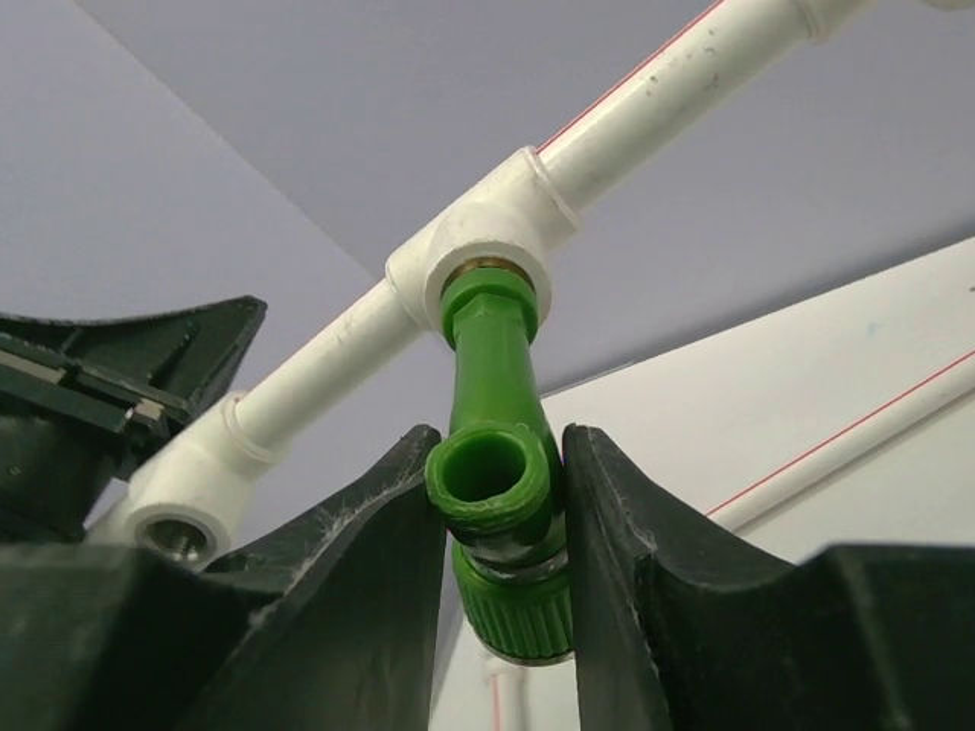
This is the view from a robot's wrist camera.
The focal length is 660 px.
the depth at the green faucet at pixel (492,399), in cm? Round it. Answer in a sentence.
It's about 13cm away.
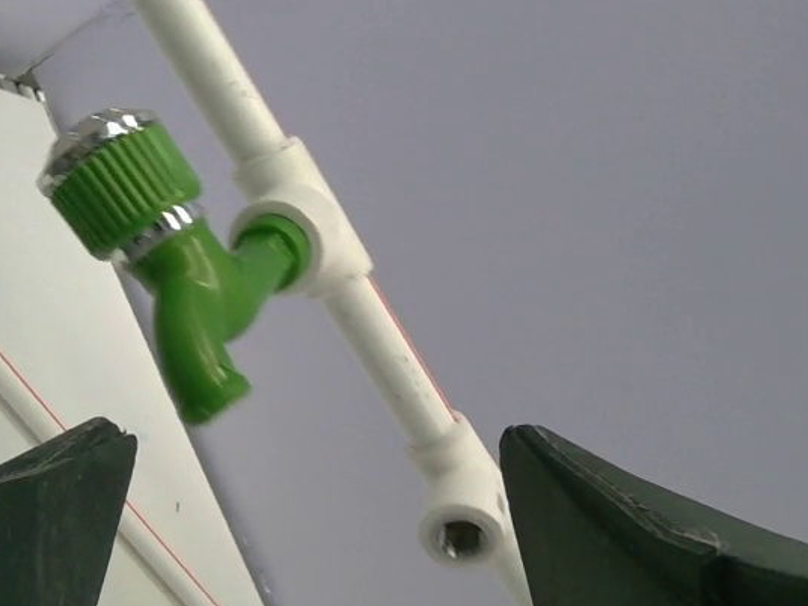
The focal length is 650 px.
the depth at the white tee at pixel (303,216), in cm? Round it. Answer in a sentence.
It's about 23cm away.
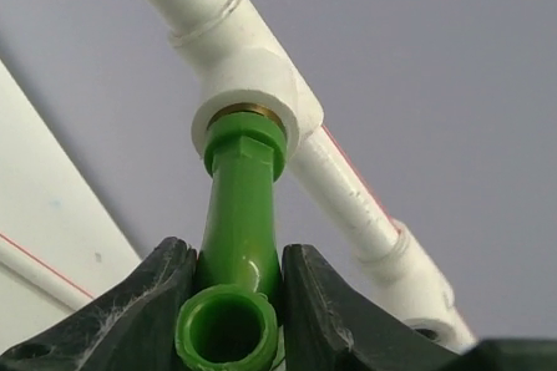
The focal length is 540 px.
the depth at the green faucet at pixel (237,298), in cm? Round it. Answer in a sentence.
It's about 11cm away.
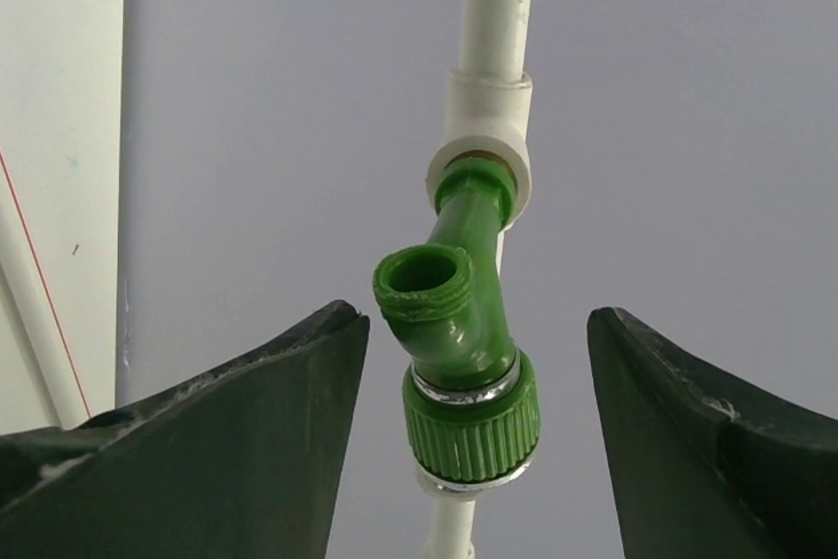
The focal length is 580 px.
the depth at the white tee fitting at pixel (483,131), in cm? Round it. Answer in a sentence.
It's about 21cm away.
